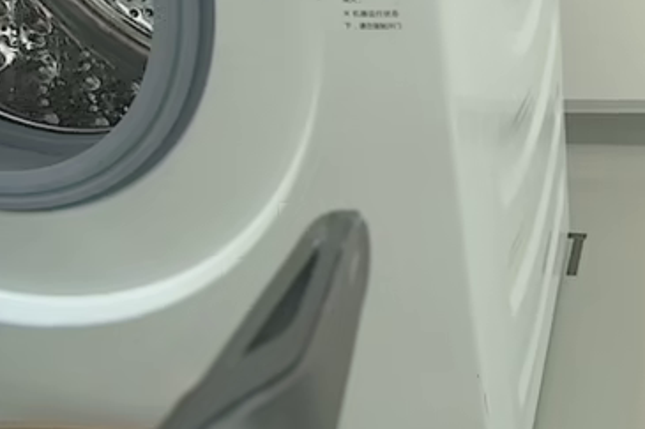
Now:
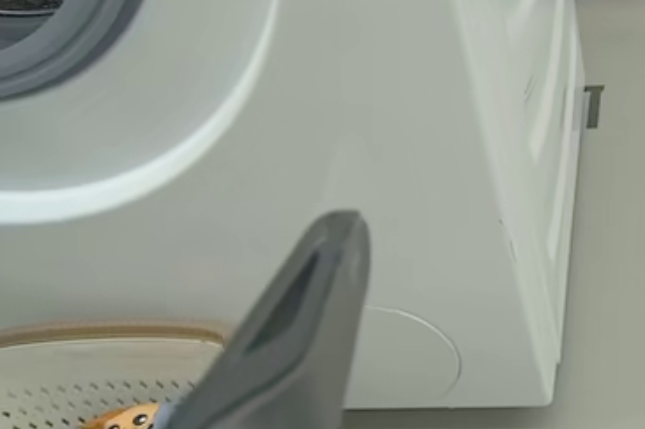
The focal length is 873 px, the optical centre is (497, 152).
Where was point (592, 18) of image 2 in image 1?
[582, 169]
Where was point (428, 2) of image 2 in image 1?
[435, 172]
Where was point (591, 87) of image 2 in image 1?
[574, 234]
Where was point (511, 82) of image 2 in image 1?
[500, 240]
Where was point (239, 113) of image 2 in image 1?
[250, 249]
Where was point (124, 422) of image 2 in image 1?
out of view
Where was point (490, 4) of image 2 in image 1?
[488, 172]
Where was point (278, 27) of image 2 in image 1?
[298, 178]
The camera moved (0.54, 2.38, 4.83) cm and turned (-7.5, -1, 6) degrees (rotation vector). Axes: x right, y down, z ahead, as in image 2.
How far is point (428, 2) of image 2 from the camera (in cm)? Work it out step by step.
In image 1: (435, 172)
Lens distortion: small
With the camera's turn undone = (435, 172) rotated by (7.5, 1, -6) degrees = (446, 63)
Disparity in y = 63 - 2 = 61 px
Pixels from centre = 63 - 152 = -89 px
Depth = (focal length * move down - pixels from centre * move ahead) / disparity = (873 * 2.38 - (-89) * 4.83) / 61 = (2077.74 - (-429.87)) / 61 = 2507.61 / 61 = 41.1 cm
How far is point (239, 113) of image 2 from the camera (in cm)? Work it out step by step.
In image 1: (250, 249)
Lens distortion: small
With the camera's turn undone = (250, 249) rotated by (7.5, 1, -6) degrees = (274, 158)
Disparity in y = 158 - 113 = 45 px
Pixels from centre = 158 - 152 = 6 px
Depth = (focal length * move down - pixels from centre * move ahead) / disparity = (873 * 2.38 - 6 * 4.83) / 45 = (2077.74 - 28.98) / 45 = 2048.76 / 45 = 45.5 cm
